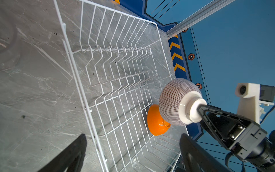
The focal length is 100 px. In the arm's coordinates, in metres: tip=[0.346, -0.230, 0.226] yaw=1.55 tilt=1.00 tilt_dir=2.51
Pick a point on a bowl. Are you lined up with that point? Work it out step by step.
Bowl: at (175, 101)
Where the gripper would land if lowered straight down: (77, 125)
Error right in the picture: about 0.135 m
Error up in the picture: about 0.049 m
Picture right, in the arm's axes = (cos(yaw), sin(yaw)) = (cos(1.55), sin(1.55)) = (0.021, 1.000)
Picture up, in the arm's axes = (-sin(yaw), cos(yaw)) = (-1.000, 0.021)
Move = error right * picture right + error up * picture up = 0.135 * (0.021, 1.000) + 0.049 * (-1.000, 0.021) = (-0.046, 0.136) m
Target = tip + move = (0.346, -0.230) + (-0.046, 0.136) = (0.300, -0.094) m
Distance to move = sqrt((-0.046)^2 + 0.136^2) = 0.144 m
Lined up (within 0.02 m)? 0.144 >= 0.02, so no
